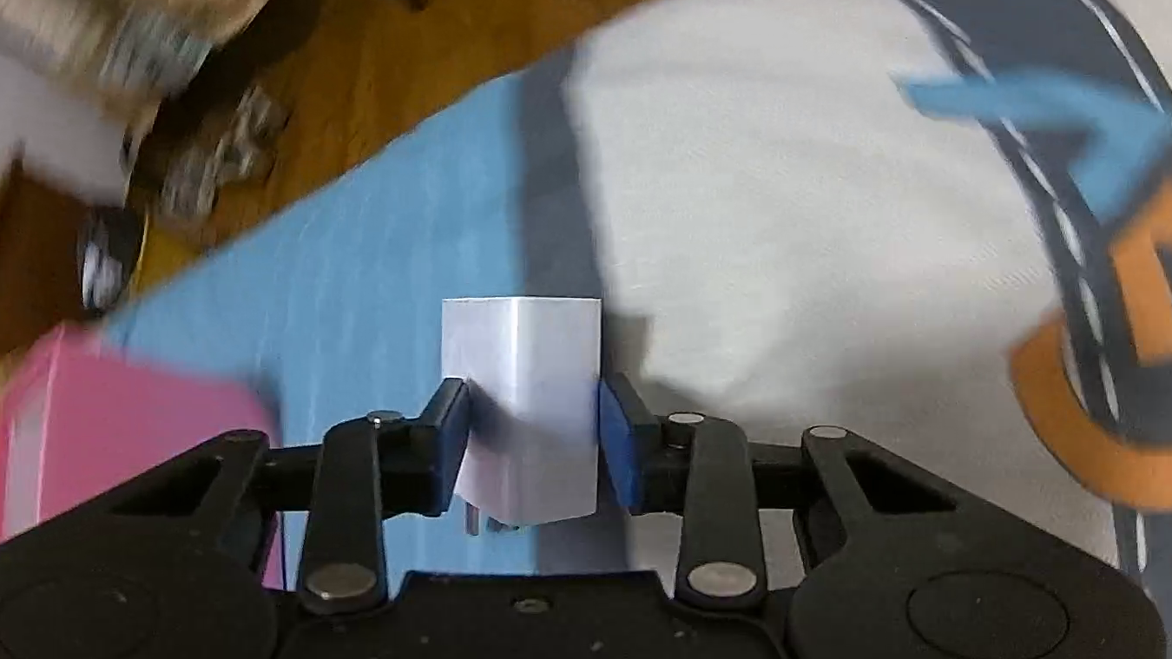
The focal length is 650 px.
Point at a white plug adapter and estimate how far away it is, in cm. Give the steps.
Pixel: (524, 399)
Opposite edges: (521, 296), (521, 527)
Size in the image = 527 − 296 = 231 px
Physical size ≈ 4.9 cm
Distance = focal length × physical size ÷ size in the image = 650 × 4.9 ÷ 231 = 13.8 cm
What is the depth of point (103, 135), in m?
1.438
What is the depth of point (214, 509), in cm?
6.6
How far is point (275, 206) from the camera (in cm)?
117.8
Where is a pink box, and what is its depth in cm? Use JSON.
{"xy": [105, 434], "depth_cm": 18.4}
